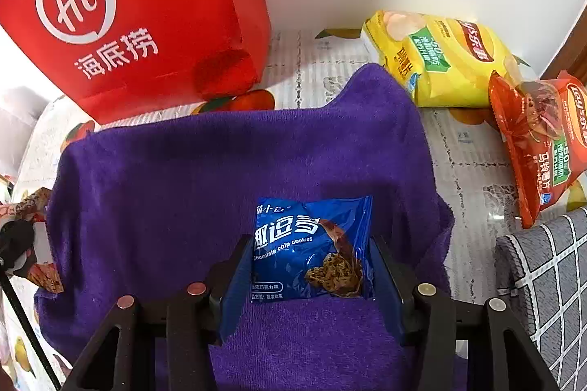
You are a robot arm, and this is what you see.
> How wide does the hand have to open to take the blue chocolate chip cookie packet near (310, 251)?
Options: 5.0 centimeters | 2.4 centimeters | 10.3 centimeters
5.0 centimeters
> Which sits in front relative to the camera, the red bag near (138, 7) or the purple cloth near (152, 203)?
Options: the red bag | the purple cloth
the red bag
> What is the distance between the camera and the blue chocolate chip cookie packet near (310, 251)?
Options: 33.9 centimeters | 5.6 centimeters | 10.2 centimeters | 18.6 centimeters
10.2 centimeters
